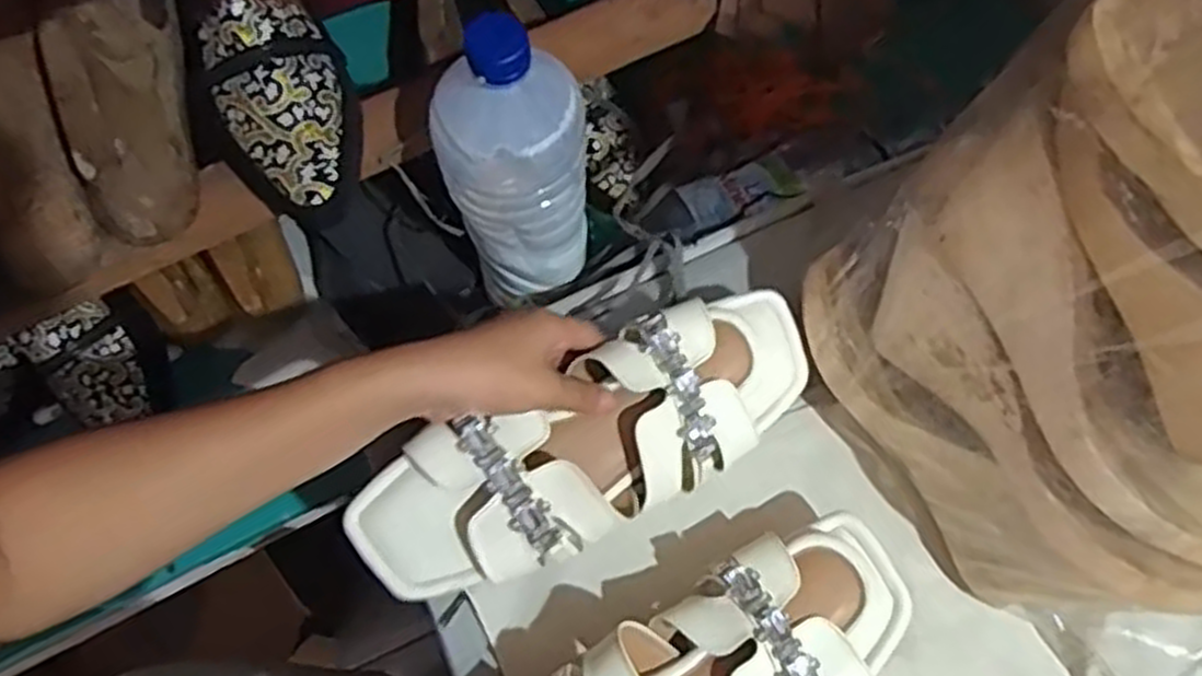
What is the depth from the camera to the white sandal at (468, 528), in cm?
48.1
